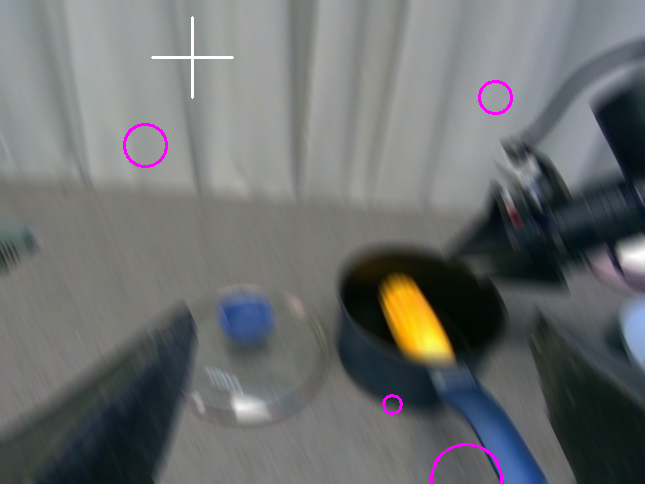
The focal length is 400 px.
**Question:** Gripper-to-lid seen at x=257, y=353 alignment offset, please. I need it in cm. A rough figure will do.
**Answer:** Jog 8 cm to the left and 25 cm down.

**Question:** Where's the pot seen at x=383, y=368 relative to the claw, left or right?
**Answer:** I'd say right.

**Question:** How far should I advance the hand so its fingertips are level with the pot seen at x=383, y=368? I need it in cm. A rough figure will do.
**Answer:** Roughly 18 cm.

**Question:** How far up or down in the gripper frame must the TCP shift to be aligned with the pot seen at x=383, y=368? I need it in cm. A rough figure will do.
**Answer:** Nudge it 21 cm down.

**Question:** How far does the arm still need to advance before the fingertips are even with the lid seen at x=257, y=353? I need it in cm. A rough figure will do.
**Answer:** 24 cm from the fingertips.

